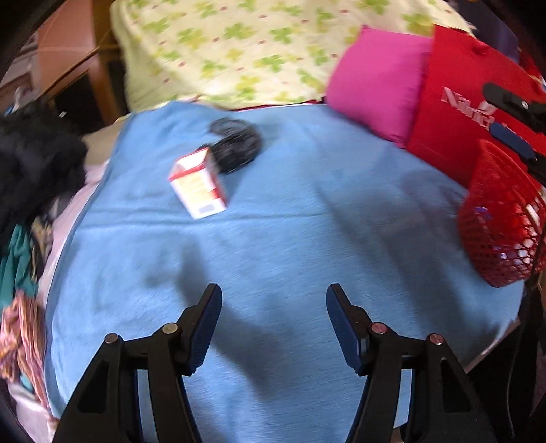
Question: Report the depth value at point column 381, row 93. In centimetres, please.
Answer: 36.0cm or so.

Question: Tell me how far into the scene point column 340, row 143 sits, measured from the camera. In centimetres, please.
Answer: The depth is 38.8cm.

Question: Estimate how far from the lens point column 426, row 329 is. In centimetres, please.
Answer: 15.5cm.

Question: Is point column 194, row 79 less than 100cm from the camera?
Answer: Yes.

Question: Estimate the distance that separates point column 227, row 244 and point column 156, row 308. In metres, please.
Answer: Around 0.112m, point to point.

